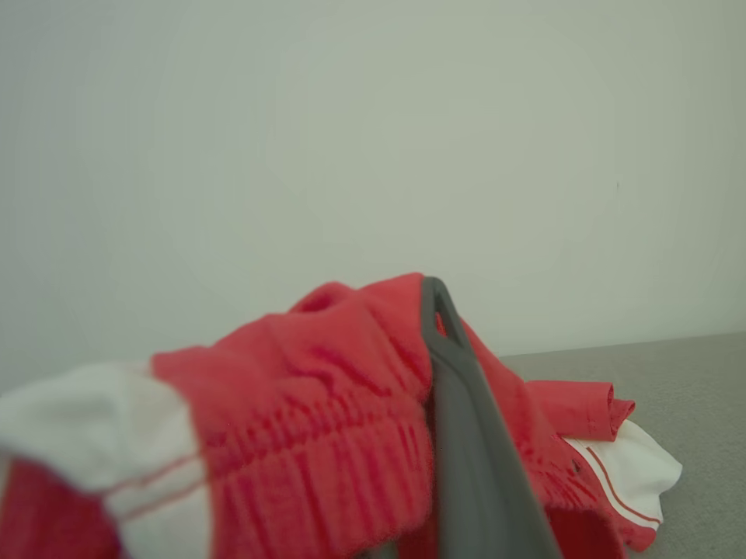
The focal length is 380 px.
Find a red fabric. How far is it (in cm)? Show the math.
Position in the image: (587, 414)
Opposite edges: (578, 438), (580, 382)
Size in the image = √((580 - 578)² + (438 - 382)²) = 56 px
True size ≈ 4.6 cm
Distance = focal length × true size / size in the image = 380 × 4.6 / 56 = 31.2 cm
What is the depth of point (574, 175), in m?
0.57
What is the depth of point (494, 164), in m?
0.56
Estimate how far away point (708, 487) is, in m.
0.32
